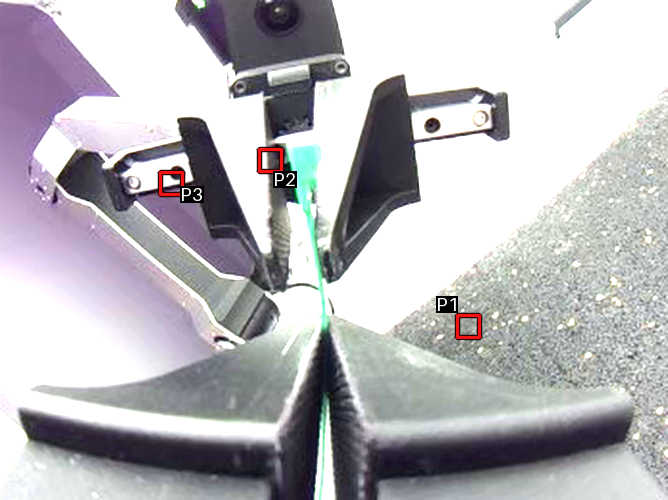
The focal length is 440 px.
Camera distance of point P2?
Estimated at 11.3 centimeters.
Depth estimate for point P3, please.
16.1 centimeters or so.
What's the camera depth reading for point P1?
About 41.3 centimeters from the camera.
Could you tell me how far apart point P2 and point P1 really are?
Approximately 34.9 centimeters.
